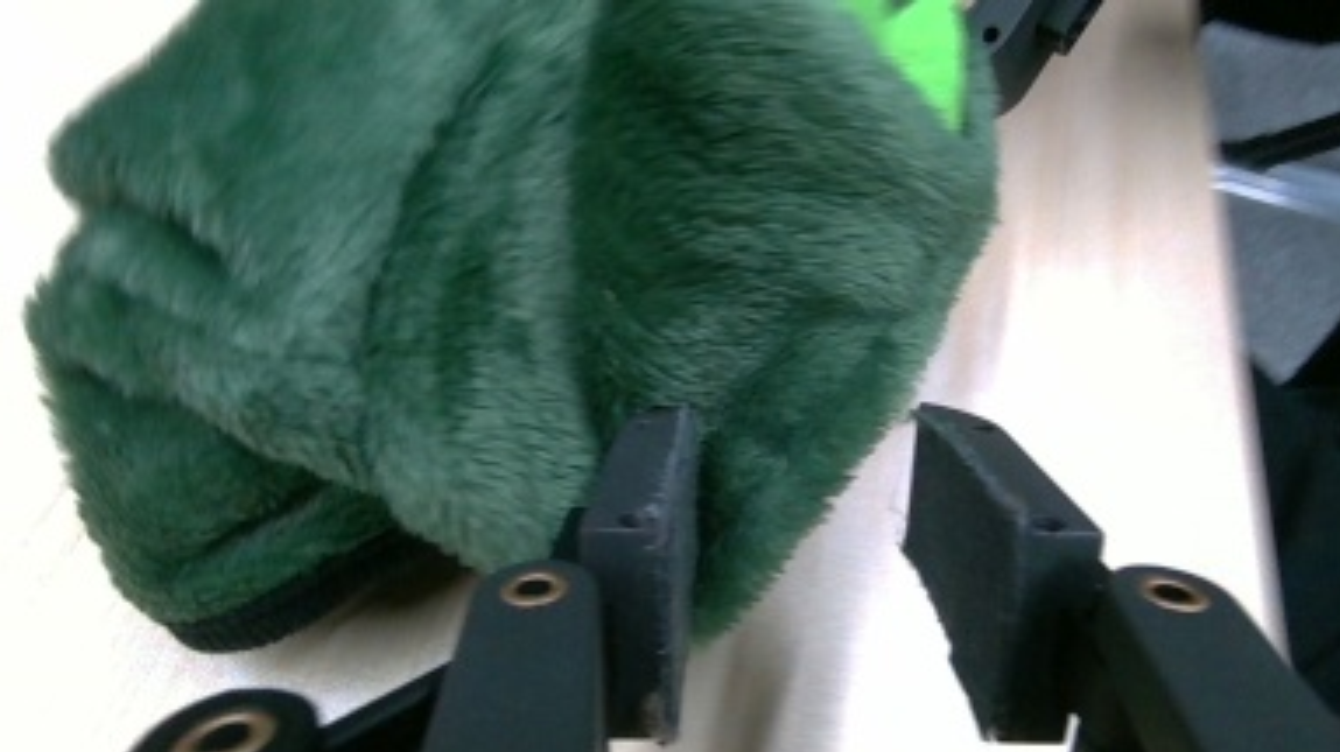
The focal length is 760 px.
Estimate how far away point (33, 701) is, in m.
0.120
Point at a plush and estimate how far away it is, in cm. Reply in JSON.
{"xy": [526, 229], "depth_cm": 10.8}
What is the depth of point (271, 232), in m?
0.106
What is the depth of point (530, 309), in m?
0.105
